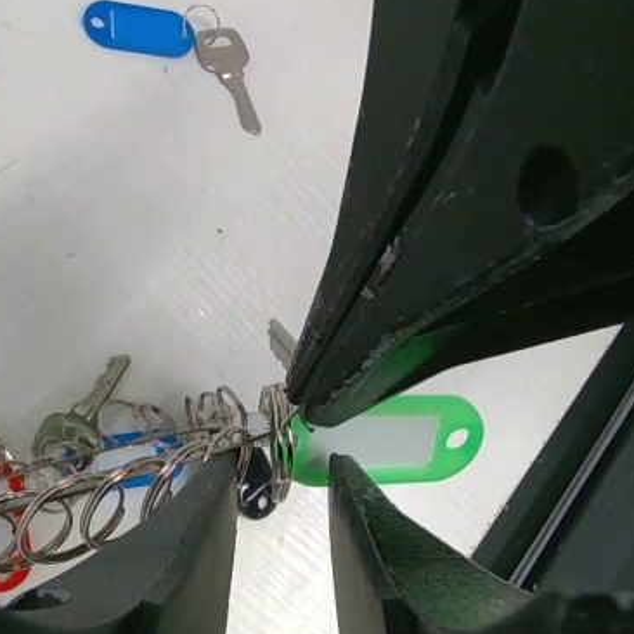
Distance from the fingertips to the blue tag located at (123, 26): 0.238m.
To be level with the silver key located at (220, 47), the gripper must still advance 0.239m.
The range from the camera to the green tag located at (413, 439) is 0.158m.
Compared with the fingertips, the green tag located at (413, 439) sits off to the side by 0.031m to the right.
For the fingers to line up with the silver key located at (220, 47), the hand should shift 0.030m to the left.
